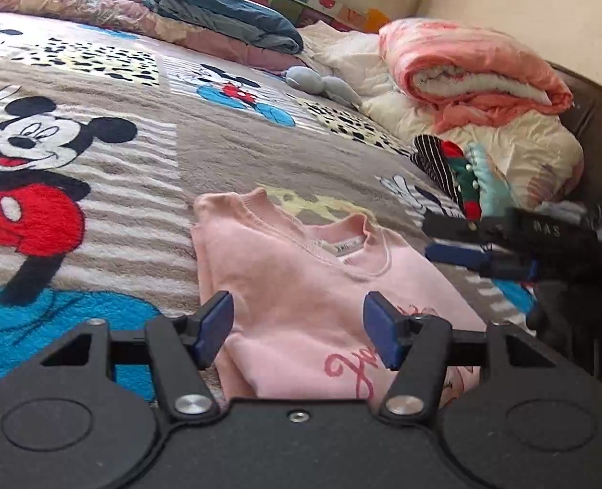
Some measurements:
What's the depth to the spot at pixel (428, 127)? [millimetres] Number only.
906
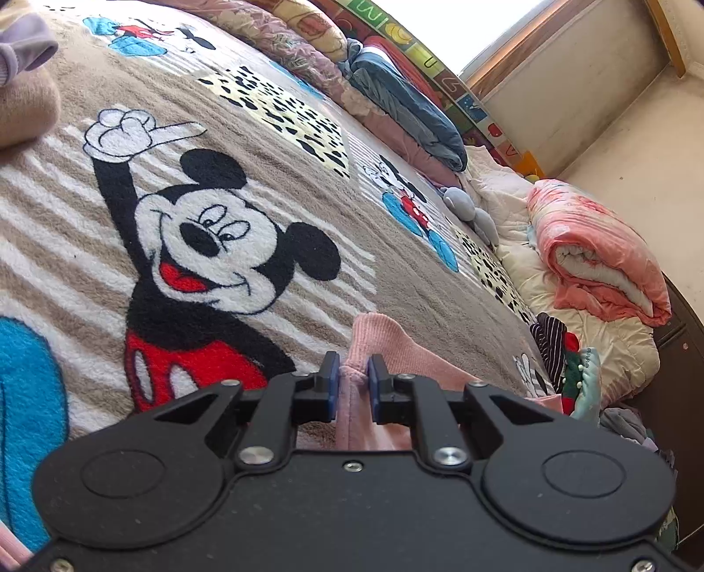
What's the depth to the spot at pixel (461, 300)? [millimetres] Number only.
445
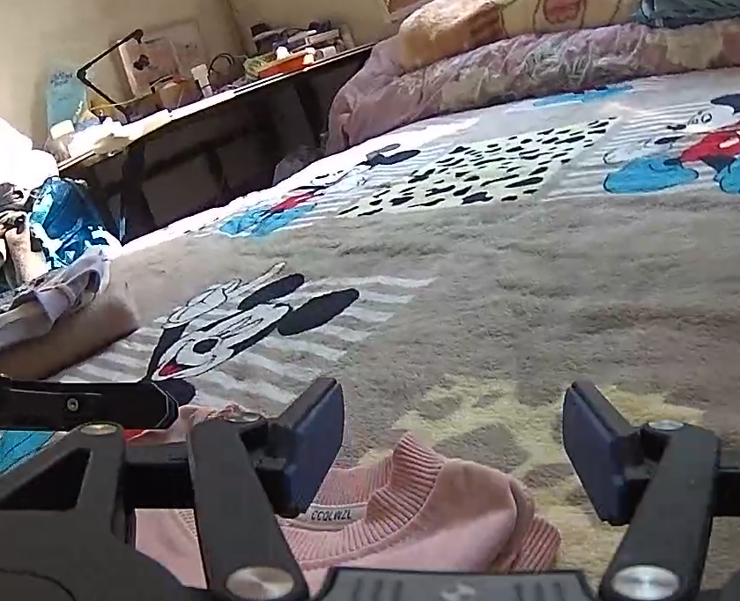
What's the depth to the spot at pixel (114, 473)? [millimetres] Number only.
80
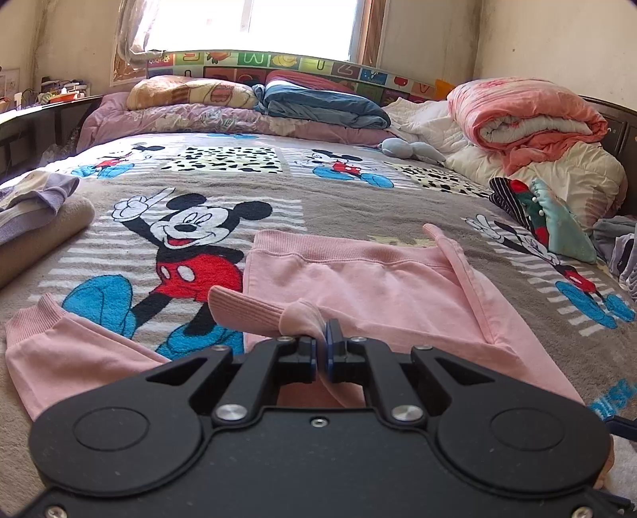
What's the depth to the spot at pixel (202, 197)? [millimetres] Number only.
420
